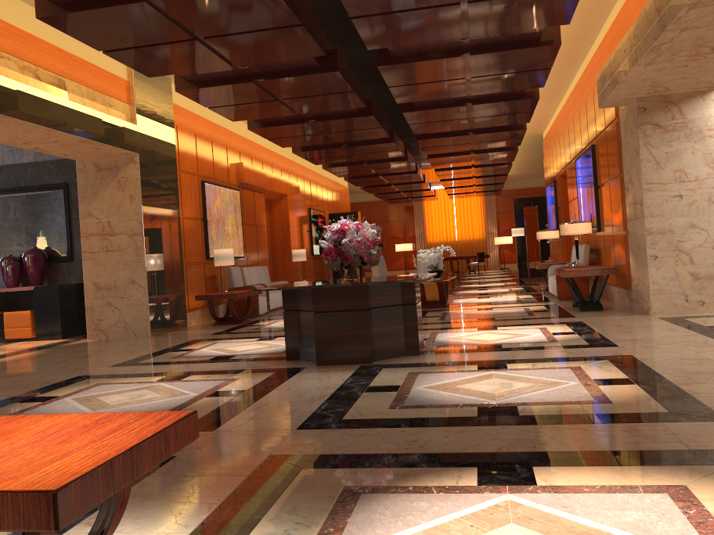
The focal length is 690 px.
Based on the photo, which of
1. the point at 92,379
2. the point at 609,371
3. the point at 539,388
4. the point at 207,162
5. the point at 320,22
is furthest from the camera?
the point at 207,162

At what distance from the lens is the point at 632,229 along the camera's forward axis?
9.42 metres

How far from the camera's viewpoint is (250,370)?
6376mm

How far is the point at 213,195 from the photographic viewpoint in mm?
13056

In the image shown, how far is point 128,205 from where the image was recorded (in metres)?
10.3

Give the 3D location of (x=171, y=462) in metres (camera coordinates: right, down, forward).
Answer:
(-0.93, 0.98, 3.48)

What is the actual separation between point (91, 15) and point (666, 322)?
22.2ft

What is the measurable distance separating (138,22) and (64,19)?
0.64m

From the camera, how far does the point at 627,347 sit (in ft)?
20.6

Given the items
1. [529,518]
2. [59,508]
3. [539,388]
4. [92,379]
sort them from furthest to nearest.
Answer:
[92,379]
[539,388]
[529,518]
[59,508]

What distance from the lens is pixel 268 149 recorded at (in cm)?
1723

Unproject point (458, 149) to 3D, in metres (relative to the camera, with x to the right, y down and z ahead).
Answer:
(2.29, -2.69, 15.70)

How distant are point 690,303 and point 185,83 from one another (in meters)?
6.93

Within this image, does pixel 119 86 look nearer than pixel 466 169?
Yes

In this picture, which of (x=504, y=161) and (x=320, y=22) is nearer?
(x=320, y=22)

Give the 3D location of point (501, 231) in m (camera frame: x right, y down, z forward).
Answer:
(6.86, -1.74, 33.13)

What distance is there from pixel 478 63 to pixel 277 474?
22.1 feet

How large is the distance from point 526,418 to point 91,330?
26.8 ft

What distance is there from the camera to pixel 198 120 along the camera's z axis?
12.8 meters

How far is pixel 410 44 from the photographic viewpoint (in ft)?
26.1

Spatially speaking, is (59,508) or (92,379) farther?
(92,379)

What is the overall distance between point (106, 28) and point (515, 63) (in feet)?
16.3

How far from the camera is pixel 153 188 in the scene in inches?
417
